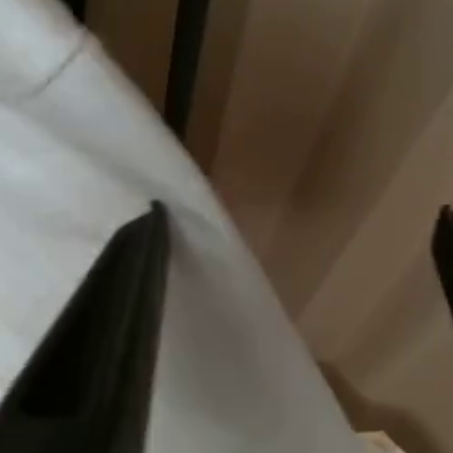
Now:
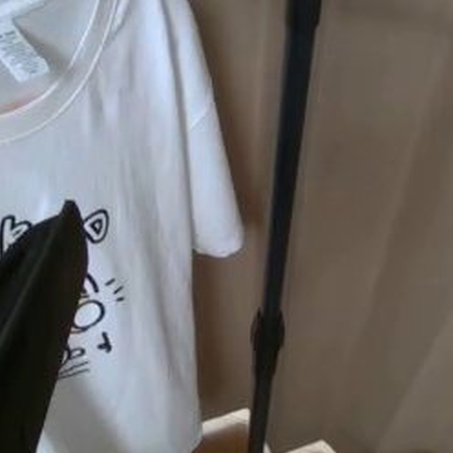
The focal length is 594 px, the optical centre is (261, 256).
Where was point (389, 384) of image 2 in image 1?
[297, 295]
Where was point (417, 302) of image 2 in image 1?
[337, 211]
